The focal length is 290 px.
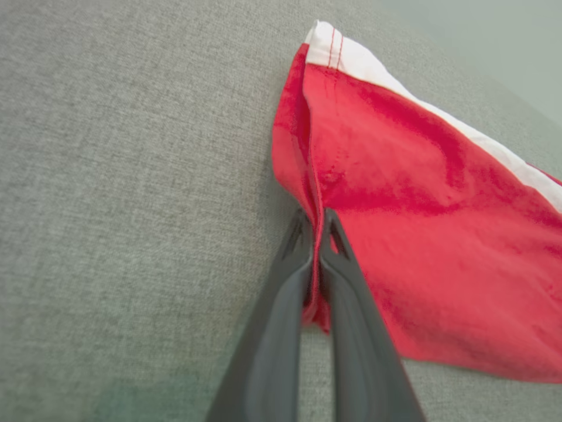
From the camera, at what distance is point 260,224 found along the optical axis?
124 mm

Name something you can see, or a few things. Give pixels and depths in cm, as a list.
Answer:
- garment (459, 235): 16.4 cm

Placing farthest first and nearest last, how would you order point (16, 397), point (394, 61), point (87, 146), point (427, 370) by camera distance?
point (394, 61) > point (427, 370) > point (87, 146) > point (16, 397)

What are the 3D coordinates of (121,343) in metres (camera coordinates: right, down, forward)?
(-0.051, 0.042, 0.095)

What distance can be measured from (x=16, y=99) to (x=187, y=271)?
90 mm

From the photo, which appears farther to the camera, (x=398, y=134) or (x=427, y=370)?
(x=398, y=134)

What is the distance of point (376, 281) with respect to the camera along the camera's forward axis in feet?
0.43

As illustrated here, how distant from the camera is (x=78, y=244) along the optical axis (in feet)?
0.33

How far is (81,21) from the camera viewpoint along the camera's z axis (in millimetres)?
131

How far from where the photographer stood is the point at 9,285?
0.09 m

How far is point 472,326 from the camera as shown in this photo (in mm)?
140

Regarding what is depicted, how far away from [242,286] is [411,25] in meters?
0.33

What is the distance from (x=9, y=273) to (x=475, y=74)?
41.4cm

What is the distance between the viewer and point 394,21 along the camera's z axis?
27.6 centimetres

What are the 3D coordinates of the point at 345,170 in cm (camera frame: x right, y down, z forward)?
(3.2, -2.0, 13.8)

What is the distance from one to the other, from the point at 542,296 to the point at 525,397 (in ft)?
0.21

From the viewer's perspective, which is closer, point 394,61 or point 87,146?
point 87,146

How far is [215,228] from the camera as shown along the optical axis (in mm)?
117
